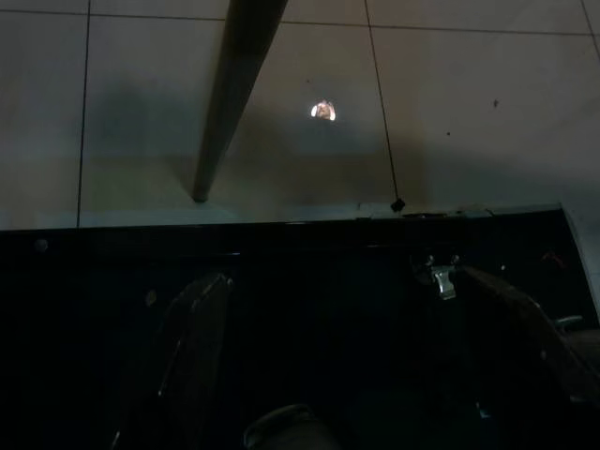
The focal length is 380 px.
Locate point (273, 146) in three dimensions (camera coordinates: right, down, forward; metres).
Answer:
(-0.069, -0.160, 0.794)

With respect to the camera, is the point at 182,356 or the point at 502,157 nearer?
the point at 182,356

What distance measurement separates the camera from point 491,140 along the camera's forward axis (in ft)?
2.884

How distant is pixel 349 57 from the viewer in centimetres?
85.8

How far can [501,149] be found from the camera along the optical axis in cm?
87.9

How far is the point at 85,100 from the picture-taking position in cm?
74.3

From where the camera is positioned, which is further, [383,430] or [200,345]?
[383,430]

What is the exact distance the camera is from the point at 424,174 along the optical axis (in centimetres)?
83.5

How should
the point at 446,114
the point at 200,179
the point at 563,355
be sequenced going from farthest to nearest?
1. the point at 446,114
2. the point at 200,179
3. the point at 563,355

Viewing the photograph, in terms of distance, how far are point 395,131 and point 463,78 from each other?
0.227m

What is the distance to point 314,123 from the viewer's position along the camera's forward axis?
2.688ft

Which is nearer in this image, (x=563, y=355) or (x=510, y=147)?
(x=563, y=355)

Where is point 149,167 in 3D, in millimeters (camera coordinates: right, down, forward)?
(-302, -110, 738)

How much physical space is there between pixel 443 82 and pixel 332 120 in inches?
11.32

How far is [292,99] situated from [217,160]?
289 mm

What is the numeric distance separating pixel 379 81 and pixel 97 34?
59.7 centimetres

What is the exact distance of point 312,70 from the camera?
0.839 meters

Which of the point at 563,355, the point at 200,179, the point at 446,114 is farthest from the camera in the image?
the point at 446,114

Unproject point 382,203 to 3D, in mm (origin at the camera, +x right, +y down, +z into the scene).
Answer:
(159, -43, 807)

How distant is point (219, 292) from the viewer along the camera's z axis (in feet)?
0.345

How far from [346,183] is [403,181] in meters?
0.126

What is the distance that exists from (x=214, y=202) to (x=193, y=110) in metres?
0.200

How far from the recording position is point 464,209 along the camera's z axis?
2.727 feet
